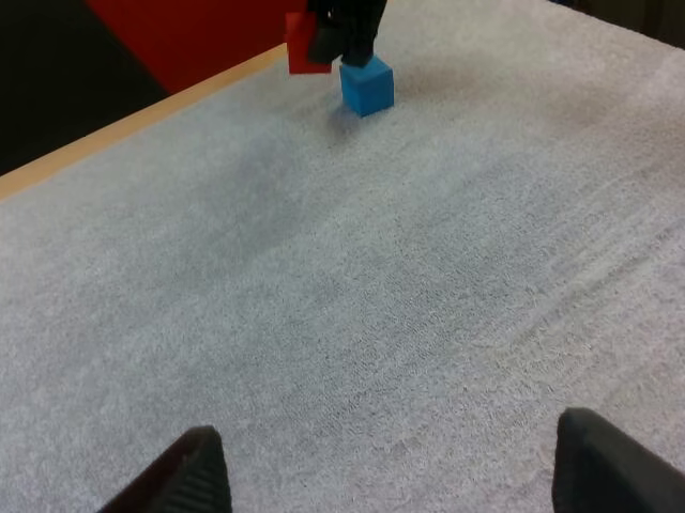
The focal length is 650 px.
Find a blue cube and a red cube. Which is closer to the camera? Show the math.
Blue cube: pixel (367, 86), depth: about 63.7 cm
Red cube: pixel (301, 24), depth: about 51.9 cm
Comparison: 51.9 < 63.7
Answer: red cube
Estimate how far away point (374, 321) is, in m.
0.477
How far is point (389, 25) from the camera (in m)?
0.792
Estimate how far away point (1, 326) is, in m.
0.512
